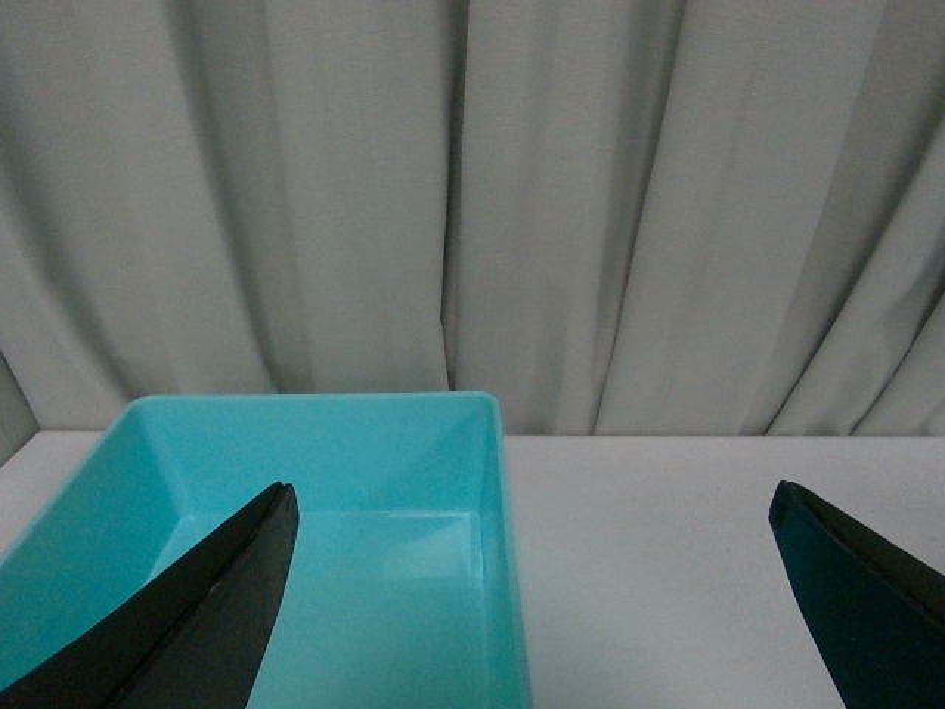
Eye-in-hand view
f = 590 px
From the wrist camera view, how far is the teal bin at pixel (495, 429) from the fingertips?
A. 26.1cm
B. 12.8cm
A
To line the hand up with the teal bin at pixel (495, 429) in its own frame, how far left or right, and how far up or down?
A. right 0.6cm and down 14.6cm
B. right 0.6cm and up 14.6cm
A
